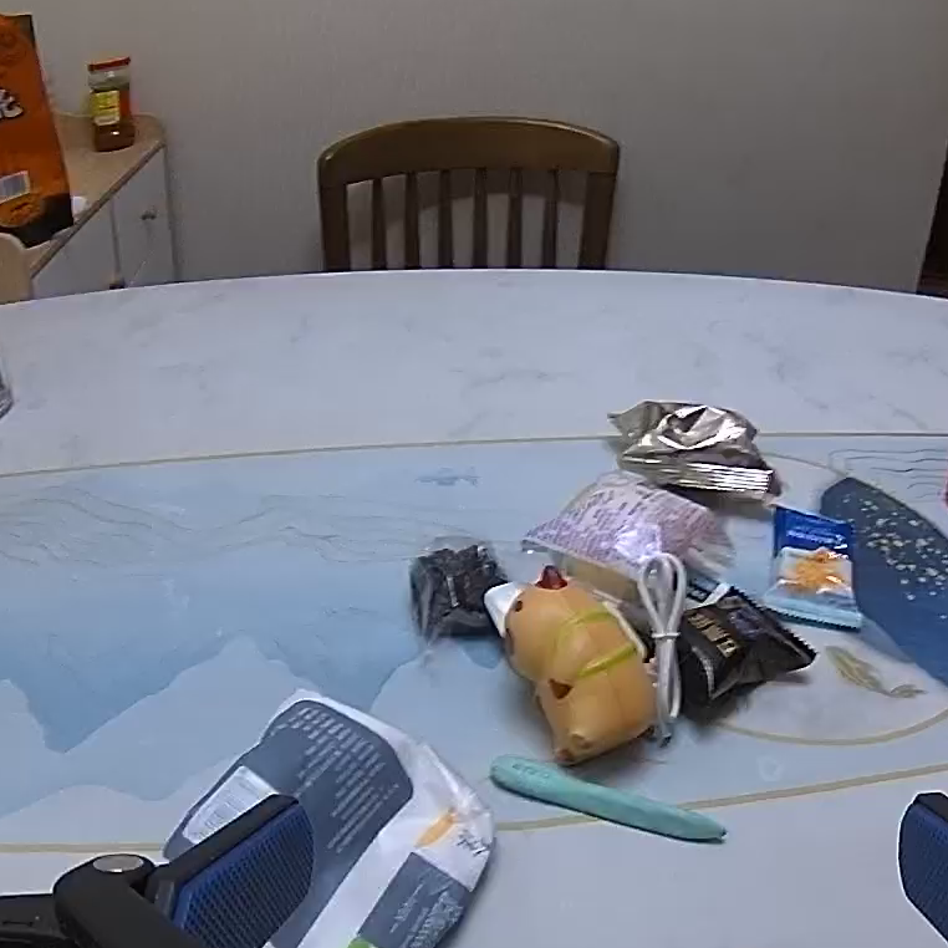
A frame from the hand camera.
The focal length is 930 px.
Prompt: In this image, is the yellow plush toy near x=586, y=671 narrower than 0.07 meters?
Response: yes

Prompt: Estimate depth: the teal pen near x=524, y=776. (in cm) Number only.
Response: 36.4

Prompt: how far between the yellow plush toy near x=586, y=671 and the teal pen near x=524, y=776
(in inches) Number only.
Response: 2.0

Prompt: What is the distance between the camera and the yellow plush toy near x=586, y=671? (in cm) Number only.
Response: 36.0

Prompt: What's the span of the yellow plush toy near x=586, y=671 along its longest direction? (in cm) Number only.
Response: 7.3

